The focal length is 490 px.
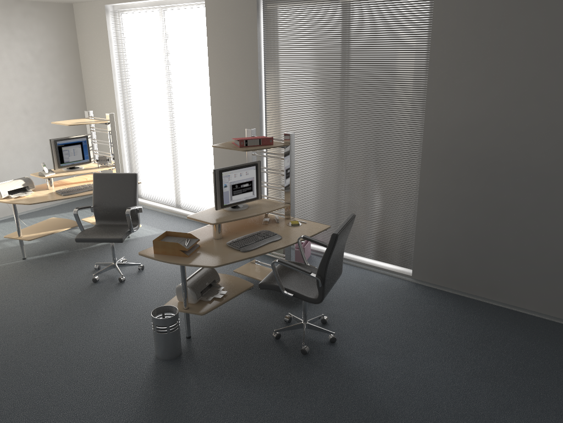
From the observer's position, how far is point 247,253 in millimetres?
3956

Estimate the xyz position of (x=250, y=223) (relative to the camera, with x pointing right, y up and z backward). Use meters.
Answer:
(-0.29, -0.12, -4.63)

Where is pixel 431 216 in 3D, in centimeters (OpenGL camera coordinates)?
(147, -5, -477)

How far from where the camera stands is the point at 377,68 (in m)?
4.78

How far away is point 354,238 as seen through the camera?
17.9ft

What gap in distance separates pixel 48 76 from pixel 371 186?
5.20m

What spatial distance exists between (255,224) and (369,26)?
2.21 m

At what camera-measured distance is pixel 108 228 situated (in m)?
5.17

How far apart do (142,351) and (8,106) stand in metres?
4.80

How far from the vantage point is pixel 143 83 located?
6943mm

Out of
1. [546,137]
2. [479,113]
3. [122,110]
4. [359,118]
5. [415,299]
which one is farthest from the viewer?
[122,110]

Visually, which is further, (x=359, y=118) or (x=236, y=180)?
(x=359, y=118)

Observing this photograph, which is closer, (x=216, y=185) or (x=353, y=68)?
(x=216, y=185)

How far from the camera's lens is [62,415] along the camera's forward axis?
3.26m

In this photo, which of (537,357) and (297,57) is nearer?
(537,357)

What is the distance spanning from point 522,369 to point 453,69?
8.32 feet

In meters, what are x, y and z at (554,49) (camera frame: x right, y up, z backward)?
(2.13, 1.26, -3.80)

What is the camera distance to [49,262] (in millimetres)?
5627

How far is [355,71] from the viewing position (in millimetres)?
4936

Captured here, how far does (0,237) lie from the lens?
6419 millimetres

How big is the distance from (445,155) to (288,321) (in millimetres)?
2103

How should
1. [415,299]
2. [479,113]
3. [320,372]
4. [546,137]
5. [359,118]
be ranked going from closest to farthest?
[320,372], [546,137], [479,113], [415,299], [359,118]

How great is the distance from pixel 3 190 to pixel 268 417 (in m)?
4.13
